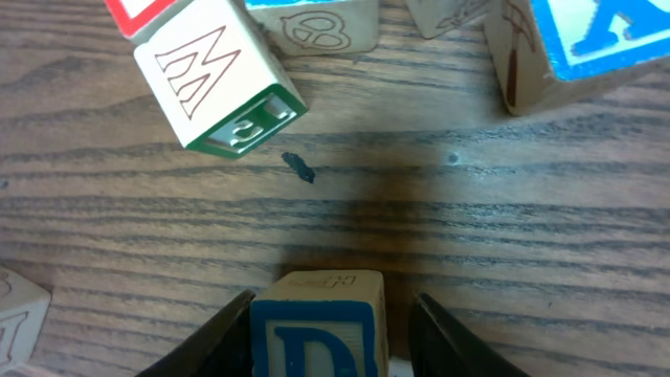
**Need depth of pixel (142,91) from the camera. Report lengths in meters. Answer in JSON.**
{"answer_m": 0.120}

**Pixel (277,16) and pixel (24,154): how much farther off is the second one? Report lengths in meters. Answer in JSON.**
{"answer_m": 0.048}

**Is pixel (474,113) at less than 0.22 m from the camera? Answer in JSON.**
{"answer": true}

**How far apart, point to point, are pixel (474,113) and pixel (277,16)? Report lengths in meters. Answer in JSON.**
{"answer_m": 0.060}

